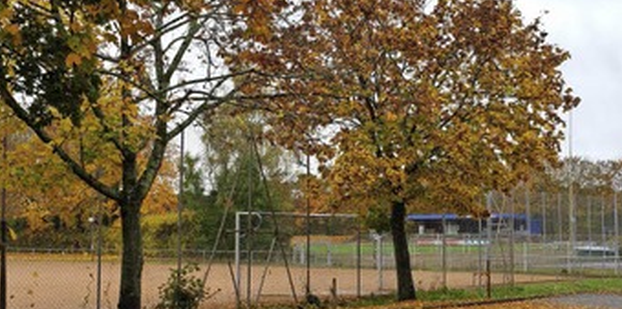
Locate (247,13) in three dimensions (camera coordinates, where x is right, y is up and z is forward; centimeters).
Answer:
(-57, 128, 823)

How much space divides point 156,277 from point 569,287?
44.2ft

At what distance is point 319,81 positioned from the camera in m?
17.4

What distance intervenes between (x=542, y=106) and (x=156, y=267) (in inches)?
717

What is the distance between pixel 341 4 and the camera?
19.5m

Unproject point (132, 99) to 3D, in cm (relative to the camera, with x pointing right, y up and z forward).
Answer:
(-311, 95, 1577)

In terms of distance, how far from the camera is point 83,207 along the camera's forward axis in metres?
30.6

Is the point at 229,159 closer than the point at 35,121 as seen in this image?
No

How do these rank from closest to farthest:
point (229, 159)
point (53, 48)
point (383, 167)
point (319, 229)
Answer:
1. point (53, 48)
2. point (383, 167)
3. point (319, 229)
4. point (229, 159)

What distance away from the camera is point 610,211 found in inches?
1717

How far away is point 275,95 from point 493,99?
19.6 feet

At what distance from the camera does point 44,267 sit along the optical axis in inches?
1210

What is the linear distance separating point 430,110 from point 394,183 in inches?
66.7

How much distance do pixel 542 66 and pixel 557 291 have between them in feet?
31.6

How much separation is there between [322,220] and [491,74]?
741cm

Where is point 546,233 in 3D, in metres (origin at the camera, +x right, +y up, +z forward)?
(10.36, -3.45, 41.32)

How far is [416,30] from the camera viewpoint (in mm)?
20032

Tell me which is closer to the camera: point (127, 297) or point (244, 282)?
point (127, 297)

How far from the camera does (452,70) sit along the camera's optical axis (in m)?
20.4

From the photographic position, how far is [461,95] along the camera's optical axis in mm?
20372

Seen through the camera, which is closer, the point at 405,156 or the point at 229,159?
the point at 405,156

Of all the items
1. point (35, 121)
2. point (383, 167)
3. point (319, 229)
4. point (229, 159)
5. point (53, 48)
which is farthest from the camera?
point (229, 159)

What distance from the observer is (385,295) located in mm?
23892
